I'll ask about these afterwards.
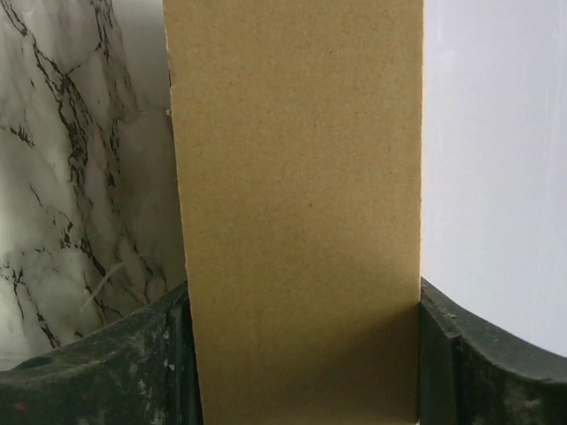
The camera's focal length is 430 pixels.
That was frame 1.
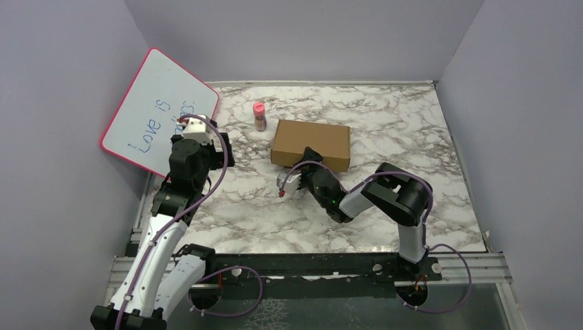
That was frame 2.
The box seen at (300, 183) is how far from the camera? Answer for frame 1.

10.2 centimetres

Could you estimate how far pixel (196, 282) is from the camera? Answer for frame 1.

10.7 centimetres

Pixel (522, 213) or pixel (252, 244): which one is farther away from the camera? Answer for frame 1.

pixel (522, 213)

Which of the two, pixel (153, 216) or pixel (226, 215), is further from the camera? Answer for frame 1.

pixel (153, 216)

